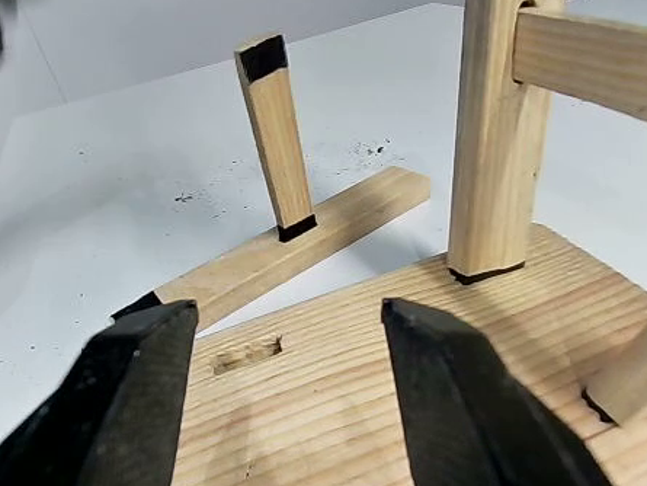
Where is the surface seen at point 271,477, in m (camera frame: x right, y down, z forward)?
(-0.019, 0.087, 0.155)

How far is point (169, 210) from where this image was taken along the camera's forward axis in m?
0.380

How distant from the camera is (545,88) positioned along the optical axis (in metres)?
0.172

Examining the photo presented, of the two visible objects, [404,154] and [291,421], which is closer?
[291,421]

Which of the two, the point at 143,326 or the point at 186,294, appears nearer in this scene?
the point at 143,326

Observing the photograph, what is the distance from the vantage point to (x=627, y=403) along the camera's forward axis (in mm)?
150

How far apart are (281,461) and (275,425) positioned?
0.054ft

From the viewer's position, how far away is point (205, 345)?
0.217m

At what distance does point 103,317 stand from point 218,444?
15.0cm

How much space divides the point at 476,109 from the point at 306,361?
13.0cm

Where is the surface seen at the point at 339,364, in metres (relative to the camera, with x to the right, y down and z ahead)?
(0.007, 0.055, 0.195)

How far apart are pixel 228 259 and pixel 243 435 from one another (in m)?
0.129

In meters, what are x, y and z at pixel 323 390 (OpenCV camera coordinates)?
(0.000, 0.063, 0.184)

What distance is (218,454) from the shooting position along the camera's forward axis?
0.546 feet

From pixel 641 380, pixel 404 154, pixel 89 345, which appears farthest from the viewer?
pixel 404 154

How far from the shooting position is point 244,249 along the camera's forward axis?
0.933 feet

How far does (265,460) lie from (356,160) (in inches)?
11.58

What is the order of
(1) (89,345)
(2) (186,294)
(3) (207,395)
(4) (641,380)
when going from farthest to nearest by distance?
(2) (186,294) → (3) (207,395) → (4) (641,380) → (1) (89,345)

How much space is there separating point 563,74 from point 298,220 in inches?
6.41

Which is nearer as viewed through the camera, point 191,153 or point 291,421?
point 291,421

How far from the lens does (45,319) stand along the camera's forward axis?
28.5 cm

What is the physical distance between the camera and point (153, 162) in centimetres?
46.6

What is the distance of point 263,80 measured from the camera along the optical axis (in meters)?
0.233
